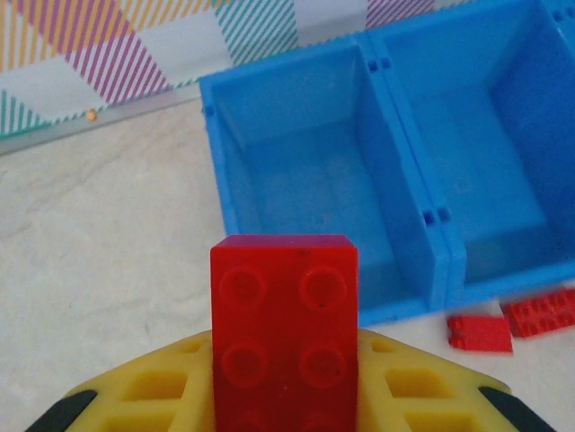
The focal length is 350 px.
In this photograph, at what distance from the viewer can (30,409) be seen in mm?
358

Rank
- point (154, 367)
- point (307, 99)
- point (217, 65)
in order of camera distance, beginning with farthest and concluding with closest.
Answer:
point (217, 65)
point (307, 99)
point (154, 367)

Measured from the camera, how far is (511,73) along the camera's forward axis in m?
0.338

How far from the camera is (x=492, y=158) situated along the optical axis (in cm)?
36.6

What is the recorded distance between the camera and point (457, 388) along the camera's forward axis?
6.2cm

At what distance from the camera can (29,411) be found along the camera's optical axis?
358 millimetres

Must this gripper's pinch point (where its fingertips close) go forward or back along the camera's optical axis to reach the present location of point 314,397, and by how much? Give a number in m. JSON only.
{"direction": "back", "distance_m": 0.020}

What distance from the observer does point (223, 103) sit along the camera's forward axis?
13.11 inches

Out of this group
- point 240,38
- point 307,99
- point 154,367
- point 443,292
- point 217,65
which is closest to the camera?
point 154,367

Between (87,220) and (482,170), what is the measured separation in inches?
17.38

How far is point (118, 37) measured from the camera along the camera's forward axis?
0.379 metres

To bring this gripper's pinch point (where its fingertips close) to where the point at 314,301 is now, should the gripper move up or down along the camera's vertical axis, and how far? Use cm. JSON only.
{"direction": "up", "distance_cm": 1.8}

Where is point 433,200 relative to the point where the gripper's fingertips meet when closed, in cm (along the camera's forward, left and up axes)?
(16.1, -10.8, 4.7)

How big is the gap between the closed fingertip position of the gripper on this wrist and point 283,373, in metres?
0.020

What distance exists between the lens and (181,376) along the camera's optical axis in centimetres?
6.9

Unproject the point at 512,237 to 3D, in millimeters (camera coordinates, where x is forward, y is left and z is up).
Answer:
(342, -226, -20)

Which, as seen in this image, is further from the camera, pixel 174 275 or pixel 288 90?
pixel 174 275

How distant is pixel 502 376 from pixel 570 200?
6.55 inches

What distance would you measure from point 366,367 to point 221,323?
0.030 m

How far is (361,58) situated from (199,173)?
214 mm

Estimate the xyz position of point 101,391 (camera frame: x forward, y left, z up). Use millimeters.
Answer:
(62, 32, -31)

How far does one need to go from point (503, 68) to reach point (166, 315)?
0.424 meters

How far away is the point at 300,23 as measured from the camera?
0.418 meters

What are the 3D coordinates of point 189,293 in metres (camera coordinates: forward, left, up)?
(0.371, 0.098, -0.081)

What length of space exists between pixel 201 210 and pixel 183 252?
50mm

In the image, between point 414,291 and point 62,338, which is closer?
point 414,291
